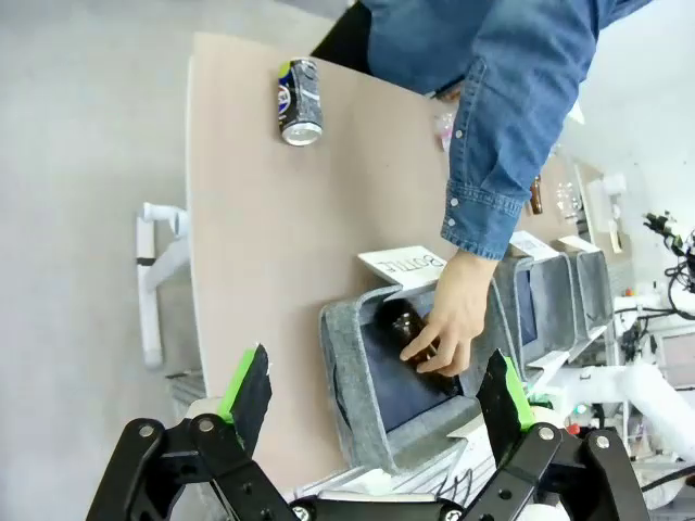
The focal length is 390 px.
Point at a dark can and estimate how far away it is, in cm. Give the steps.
Position in the image: (299, 101)
Opposite edges: (278, 104), (320, 100)
Span in the image = sqrt((320 - 278)^2 + (104 - 100)^2) = 42 px
Real span ≈ 5.6 cm
Distance from the camera = focal length * real span / span in the image = 390 * 5.6 / 42 = 52.0 cm
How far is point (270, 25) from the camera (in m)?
1.622
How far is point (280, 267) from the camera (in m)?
0.477
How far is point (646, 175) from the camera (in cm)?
273.2
